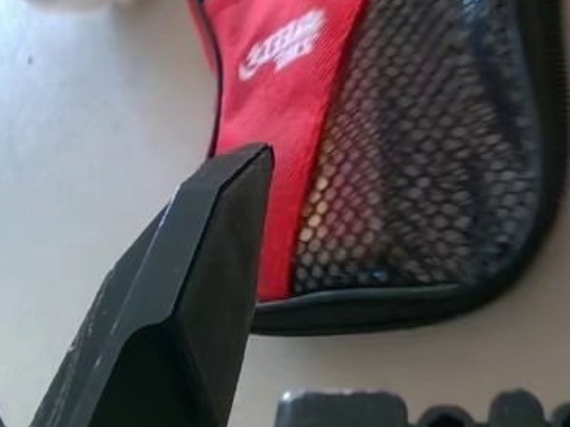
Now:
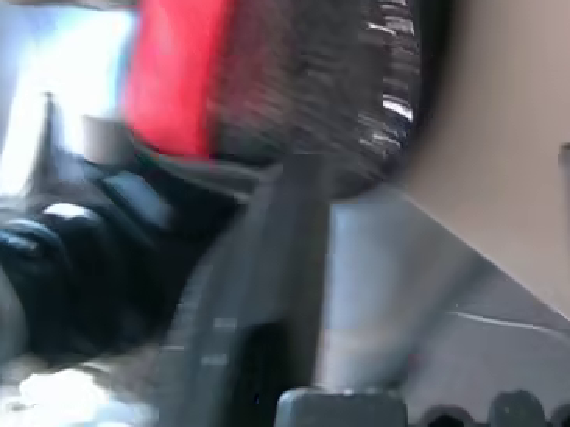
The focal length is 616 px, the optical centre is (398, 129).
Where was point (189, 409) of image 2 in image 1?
on the gripper
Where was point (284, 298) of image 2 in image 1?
on the gripper
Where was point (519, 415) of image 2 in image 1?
on the gripper
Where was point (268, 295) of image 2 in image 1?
on the gripper
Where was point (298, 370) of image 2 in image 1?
on the gripper
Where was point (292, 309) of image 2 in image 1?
on the gripper
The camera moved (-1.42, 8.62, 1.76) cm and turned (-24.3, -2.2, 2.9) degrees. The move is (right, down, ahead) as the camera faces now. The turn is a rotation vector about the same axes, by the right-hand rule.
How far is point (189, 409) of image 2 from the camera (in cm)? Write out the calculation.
Same point in image 1: it moves with the camera, so can't triangulate
Depth ~ 7.3 cm
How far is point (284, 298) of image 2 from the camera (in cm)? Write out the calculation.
Same point in image 1: it moves with the camera, so can't triangulate
Depth ~ 8.6 cm
